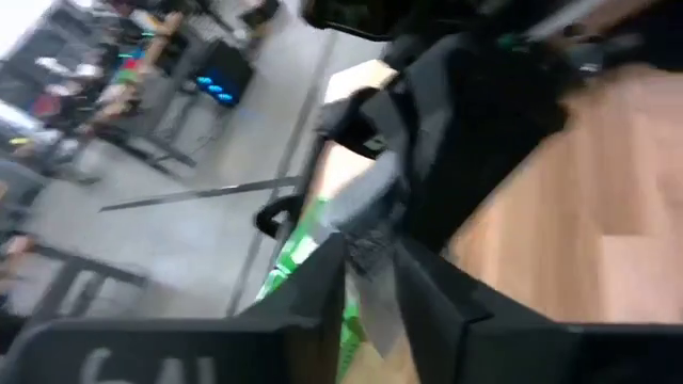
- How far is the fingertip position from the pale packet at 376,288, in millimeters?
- 15 millimeters
